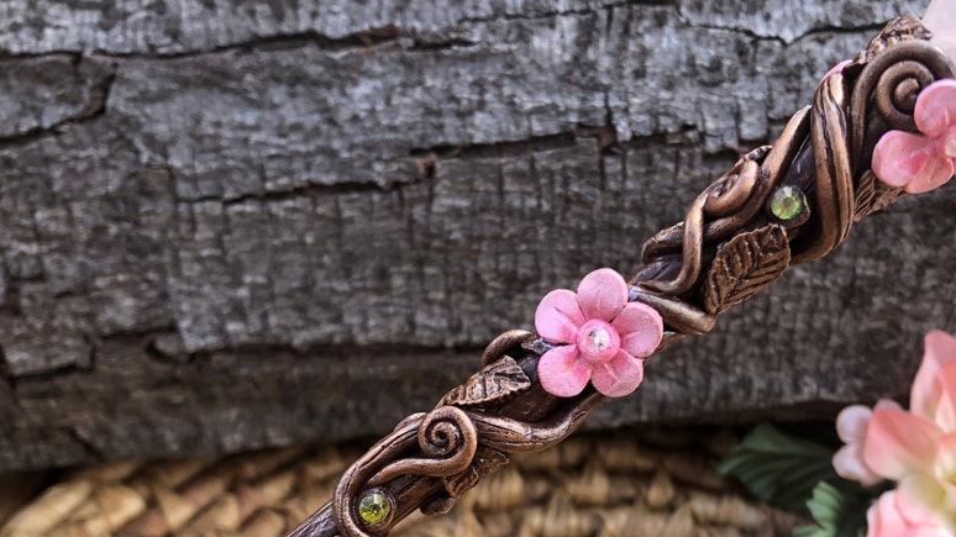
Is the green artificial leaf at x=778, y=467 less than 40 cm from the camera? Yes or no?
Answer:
Yes
